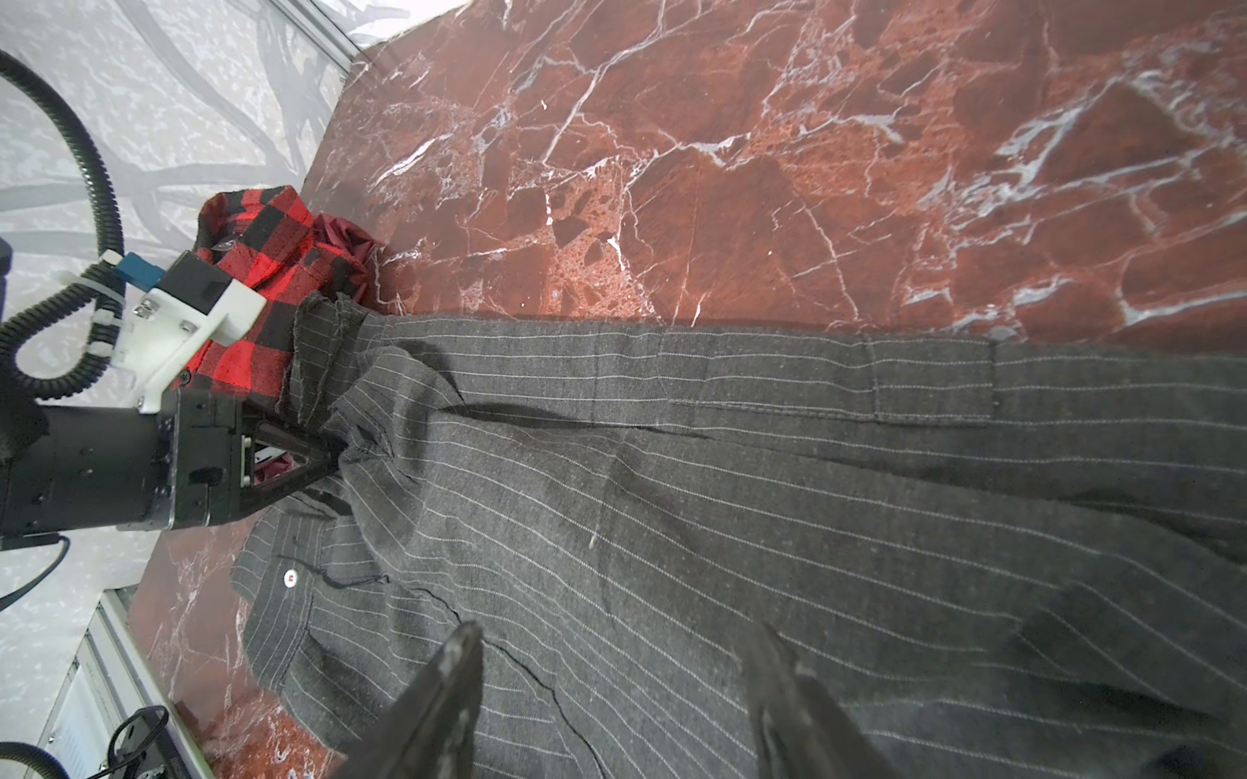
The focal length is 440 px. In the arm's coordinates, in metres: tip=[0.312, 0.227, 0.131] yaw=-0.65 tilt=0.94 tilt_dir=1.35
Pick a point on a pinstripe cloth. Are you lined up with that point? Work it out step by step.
Pinstripe cloth: pixel (968, 509)
Spot straight below the gripper: (709, 612)
Offset right in the picture ~ 0.082 m
Offset up in the picture ~ 0.030 m
Picture right, in the arm's axes = (cos(yaw), sin(yaw)) = (cos(-0.65), sin(-0.65)) = (0.796, -0.605)
Picture up, in the arm's axes = (-sin(yaw), cos(yaw)) = (0.605, 0.796)
Move = offset right * picture right + offset up * picture up = 0.082 * (0.796, -0.605) + 0.030 * (0.605, 0.796) = (0.083, -0.026) m
Goal = tip + move = (0.312, 0.227) + (0.083, -0.026) = (0.395, 0.201) m
Length of the move = sqrt(0.083**2 + (-0.026)**2) = 0.087 m
Lined up (within 0.02 m)? 0.087 >= 0.02, so no
